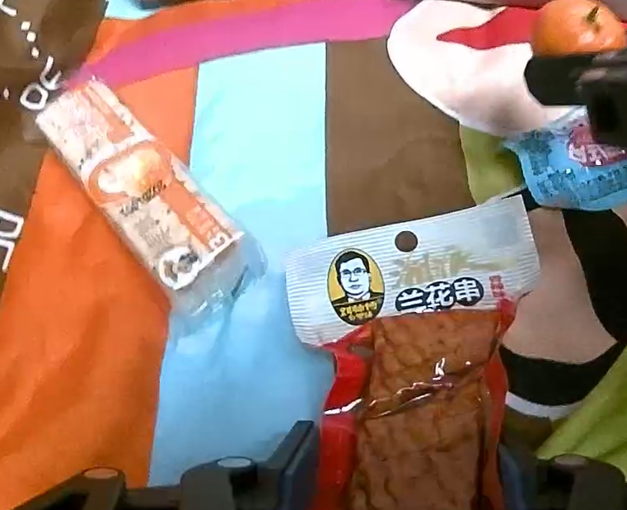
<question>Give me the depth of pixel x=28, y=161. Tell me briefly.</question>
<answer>Measured from the camera, pixel x=28, y=161 is 26.1 centimetres away.</answer>
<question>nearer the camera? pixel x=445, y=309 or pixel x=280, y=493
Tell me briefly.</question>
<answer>Looking at pixel x=445, y=309 and pixel x=280, y=493, what sits nearer the lens is pixel x=280, y=493.</answer>
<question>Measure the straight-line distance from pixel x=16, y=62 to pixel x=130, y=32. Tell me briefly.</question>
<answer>A string stretched from pixel x=16, y=62 to pixel x=130, y=32 would measure 7.5 centimetres.</answer>
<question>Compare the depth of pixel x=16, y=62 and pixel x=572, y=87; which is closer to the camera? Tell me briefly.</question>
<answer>Between pixel x=16, y=62 and pixel x=572, y=87, the one more in the foreground is pixel x=572, y=87.</answer>
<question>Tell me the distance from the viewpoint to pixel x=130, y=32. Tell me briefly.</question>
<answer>Seen from the camera, pixel x=130, y=32 lies at a depth of 32.3 centimetres.</answer>
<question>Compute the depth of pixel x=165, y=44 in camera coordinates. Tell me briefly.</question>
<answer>Seen from the camera, pixel x=165, y=44 lies at a depth of 30.4 centimetres.</answer>
